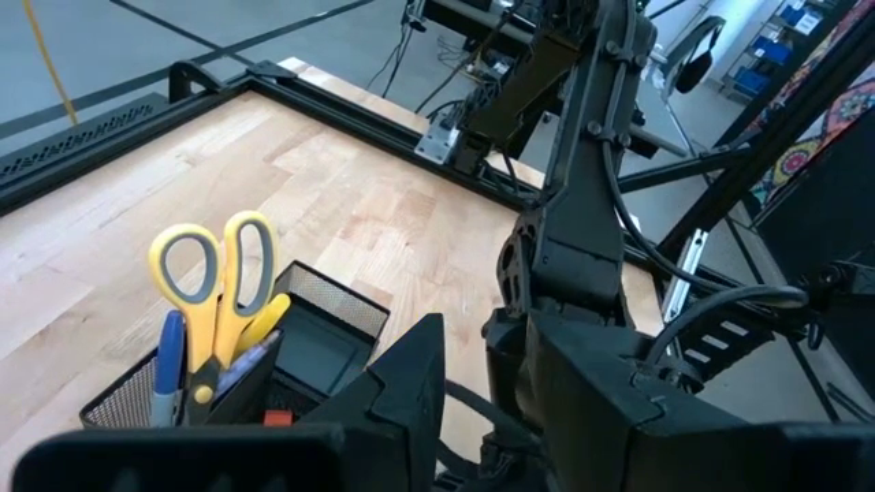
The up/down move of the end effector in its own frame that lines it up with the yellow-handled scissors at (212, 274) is 5 centimetres down.
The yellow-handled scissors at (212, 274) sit 21 centimetres from the gripper's fingertips.
